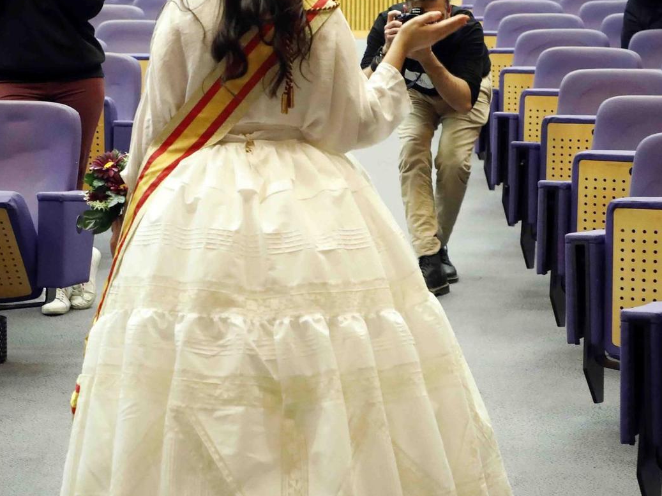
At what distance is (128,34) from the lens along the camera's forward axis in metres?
7.29

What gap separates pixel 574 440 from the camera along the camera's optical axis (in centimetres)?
371

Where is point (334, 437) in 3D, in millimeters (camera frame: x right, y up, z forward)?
(5, -322, 2335)

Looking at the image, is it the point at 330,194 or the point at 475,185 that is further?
the point at 475,185

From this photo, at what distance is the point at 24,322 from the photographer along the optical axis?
15.9 feet

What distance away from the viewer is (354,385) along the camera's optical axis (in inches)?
94.0

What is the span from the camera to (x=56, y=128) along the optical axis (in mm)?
4557

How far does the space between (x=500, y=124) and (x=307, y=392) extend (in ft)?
12.7

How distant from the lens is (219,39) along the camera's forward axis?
2444 millimetres

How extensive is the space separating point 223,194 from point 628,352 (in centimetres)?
97

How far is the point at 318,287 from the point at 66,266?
197cm

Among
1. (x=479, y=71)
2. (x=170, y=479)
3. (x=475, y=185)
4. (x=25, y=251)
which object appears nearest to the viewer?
(x=170, y=479)

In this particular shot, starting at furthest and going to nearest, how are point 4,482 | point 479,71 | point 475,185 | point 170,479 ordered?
point 475,185
point 479,71
point 4,482
point 170,479

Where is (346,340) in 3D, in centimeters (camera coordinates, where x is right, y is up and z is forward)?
(3, -16, 240)

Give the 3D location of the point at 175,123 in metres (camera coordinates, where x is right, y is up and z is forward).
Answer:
(-0.29, 0.23, 2.55)

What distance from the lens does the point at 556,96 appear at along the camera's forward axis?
581 cm

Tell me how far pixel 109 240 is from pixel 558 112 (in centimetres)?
206

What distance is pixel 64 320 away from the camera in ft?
16.0

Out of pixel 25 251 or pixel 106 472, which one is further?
pixel 25 251

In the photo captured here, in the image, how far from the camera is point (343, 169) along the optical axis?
2.61 meters

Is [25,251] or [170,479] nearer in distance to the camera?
[170,479]

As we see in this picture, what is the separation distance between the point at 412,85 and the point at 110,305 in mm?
2910

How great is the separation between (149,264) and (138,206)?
0.62 ft
